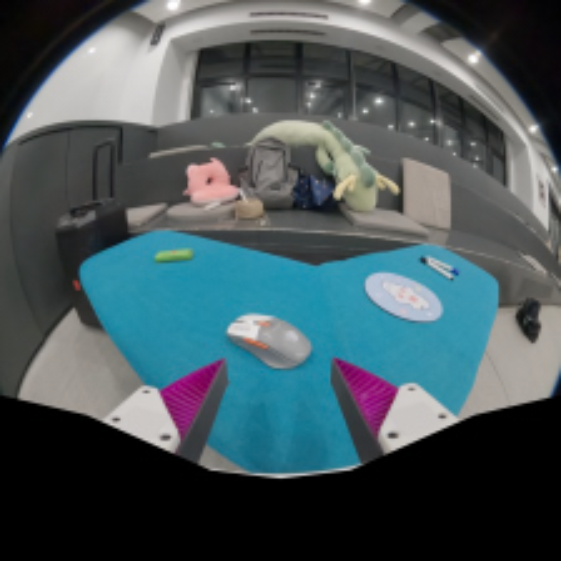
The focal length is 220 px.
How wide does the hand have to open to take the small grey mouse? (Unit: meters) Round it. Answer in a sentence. The estimated width of the small grey mouse is 0.06 m.
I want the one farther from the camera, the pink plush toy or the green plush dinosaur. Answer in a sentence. Of the pink plush toy and the green plush dinosaur, the one farther from the camera is the pink plush toy.
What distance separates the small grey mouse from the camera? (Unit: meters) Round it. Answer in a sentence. The scene depth at the small grey mouse is 0.29 m.
